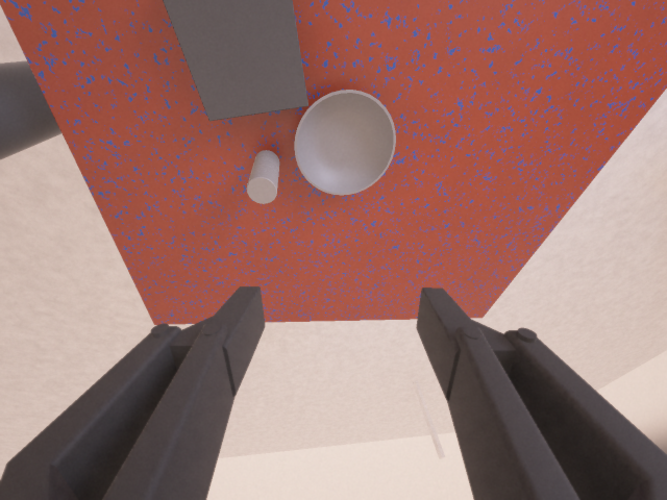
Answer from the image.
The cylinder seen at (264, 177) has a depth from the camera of 0.277 meters.
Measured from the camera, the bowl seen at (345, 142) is 0.344 meters away.
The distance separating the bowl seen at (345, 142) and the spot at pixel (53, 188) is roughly 1.376 meters.
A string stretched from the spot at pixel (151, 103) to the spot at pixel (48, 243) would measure 1.470 meters.
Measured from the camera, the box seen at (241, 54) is 0.251 meters away.
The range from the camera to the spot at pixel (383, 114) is 0.308 meters.
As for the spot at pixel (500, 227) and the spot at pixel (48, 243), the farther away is the spot at pixel (48, 243).
